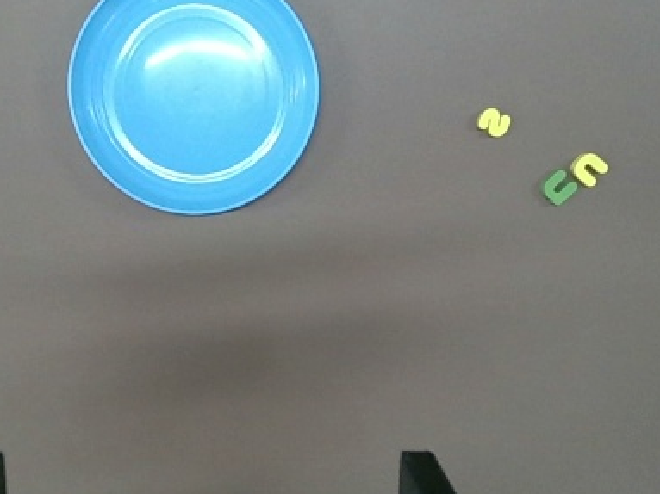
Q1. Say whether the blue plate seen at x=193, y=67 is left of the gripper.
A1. Yes.

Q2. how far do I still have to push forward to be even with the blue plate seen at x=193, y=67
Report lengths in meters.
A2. 0.391

